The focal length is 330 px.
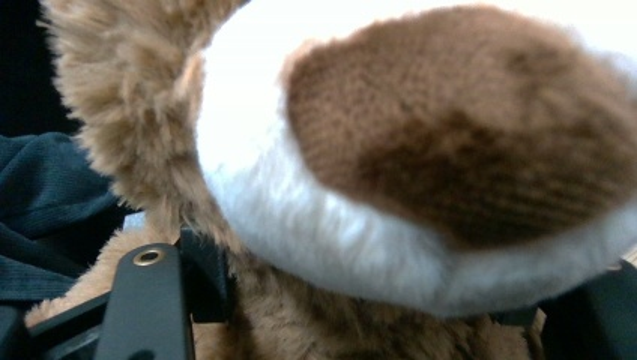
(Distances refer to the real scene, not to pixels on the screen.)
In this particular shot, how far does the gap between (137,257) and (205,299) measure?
0.02 m

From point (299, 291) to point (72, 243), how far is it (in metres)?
0.47

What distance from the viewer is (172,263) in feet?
0.23

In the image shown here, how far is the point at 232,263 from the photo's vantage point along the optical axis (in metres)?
0.08

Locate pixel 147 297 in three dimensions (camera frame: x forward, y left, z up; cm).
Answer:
(6.1, 3.2, -2.2)

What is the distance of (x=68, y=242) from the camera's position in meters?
0.41

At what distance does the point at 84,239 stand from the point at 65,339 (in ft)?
1.46

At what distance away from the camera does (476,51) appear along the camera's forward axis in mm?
44

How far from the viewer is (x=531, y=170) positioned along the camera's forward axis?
44 millimetres

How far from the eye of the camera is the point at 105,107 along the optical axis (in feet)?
0.22

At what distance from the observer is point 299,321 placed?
7.5cm

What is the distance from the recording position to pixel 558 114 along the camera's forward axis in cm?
4.2

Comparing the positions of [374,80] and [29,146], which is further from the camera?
[29,146]

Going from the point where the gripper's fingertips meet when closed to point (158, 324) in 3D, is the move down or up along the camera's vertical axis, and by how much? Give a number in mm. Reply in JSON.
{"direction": "down", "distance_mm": 18}

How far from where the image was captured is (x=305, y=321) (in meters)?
0.07

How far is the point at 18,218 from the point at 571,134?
46.3 cm

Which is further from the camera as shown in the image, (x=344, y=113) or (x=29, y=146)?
(x=29, y=146)

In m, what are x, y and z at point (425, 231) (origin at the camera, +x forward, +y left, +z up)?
(0.049, -0.016, -0.008)

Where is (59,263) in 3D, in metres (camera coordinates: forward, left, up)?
(0.377, 0.301, -0.098)

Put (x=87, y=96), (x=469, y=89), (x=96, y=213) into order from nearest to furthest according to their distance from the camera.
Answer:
(x=469, y=89) → (x=87, y=96) → (x=96, y=213)

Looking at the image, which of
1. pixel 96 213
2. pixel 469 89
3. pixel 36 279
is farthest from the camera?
pixel 96 213

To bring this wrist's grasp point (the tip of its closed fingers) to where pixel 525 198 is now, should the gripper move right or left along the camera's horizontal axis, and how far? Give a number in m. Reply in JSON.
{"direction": "right", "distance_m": 0.020}

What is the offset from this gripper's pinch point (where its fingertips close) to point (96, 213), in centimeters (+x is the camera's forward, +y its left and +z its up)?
(25.7, 26.1, -3.3)

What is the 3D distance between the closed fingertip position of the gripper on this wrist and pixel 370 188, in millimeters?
63

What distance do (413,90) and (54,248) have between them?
0.50 m

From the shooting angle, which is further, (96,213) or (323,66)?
(96,213)
